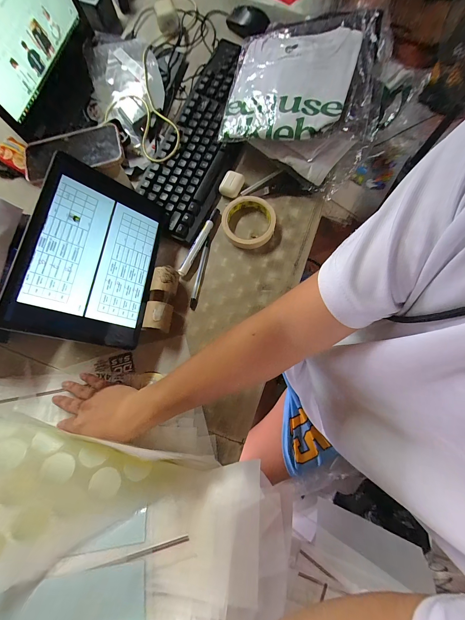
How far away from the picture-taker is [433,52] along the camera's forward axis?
1.587 metres

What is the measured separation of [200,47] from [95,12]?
232 mm

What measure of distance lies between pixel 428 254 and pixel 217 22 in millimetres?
741

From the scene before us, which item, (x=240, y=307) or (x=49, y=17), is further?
(x=49, y=17)

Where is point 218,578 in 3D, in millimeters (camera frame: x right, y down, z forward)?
(-14, 281, 260)

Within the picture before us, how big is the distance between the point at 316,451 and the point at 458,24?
1.891 meters

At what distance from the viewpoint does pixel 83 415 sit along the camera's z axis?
336 mm

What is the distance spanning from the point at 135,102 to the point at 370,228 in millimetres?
544

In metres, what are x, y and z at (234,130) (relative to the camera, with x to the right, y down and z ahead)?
(0.004, -0.316, 0.454)

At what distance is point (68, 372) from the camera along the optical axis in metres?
0.418

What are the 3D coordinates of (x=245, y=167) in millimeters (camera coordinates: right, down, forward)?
(26, -273, 493)

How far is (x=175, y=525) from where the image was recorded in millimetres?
292

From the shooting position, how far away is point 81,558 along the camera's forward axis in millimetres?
280

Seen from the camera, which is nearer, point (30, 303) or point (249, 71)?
point (30, 303)

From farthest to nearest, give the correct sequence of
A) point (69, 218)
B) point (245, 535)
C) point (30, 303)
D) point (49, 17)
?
1. point (49, 17)
2. point (69, 218)
3. point (30, 303)
4. point (245, 535)

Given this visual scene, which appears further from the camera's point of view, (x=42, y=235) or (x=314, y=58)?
(x=314, y=58)

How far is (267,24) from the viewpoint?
0.537 metres

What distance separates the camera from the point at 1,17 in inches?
17.12

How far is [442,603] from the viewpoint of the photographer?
219 mm

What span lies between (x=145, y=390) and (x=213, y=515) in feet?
0.553

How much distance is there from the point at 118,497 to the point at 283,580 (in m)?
0.264

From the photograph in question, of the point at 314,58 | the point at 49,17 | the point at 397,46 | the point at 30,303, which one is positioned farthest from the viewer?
the point at 397,46

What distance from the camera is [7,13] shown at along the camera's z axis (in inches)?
17.37
